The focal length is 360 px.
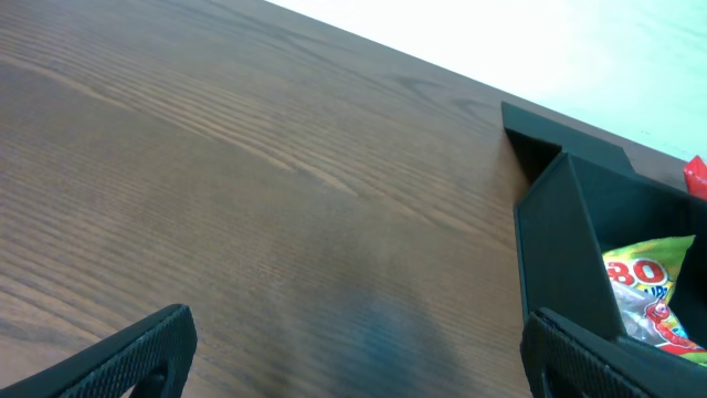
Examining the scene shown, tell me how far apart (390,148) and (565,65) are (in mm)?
353

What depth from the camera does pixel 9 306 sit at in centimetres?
19.6

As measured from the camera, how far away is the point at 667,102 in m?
0.543

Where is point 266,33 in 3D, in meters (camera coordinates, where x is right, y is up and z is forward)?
(-0.123, 0.228, 0.491)

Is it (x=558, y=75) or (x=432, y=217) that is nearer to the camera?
(x=432, y=217)

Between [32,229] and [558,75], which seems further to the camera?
[558,75]

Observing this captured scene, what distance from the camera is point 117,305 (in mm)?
210

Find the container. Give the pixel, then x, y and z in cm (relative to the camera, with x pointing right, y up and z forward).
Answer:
[552, 243], at (15.9, -3.6, 28.9)

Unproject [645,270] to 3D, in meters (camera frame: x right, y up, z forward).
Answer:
(0.256, -0.062, 0.314)

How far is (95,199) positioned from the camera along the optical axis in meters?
0.254

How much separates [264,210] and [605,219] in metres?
0.327

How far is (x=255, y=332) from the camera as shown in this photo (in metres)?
0.221

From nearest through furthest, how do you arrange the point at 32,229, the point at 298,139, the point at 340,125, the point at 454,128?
the point at 32,229 → the point at 298,139 → the point at 340,125 → the point at 454,128

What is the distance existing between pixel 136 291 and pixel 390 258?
0.580 ft

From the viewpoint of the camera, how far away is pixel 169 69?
0.378 metres

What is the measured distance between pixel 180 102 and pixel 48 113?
4.05 inches

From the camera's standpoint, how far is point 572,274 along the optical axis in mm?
254

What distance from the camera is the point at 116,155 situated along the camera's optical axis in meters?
0.285
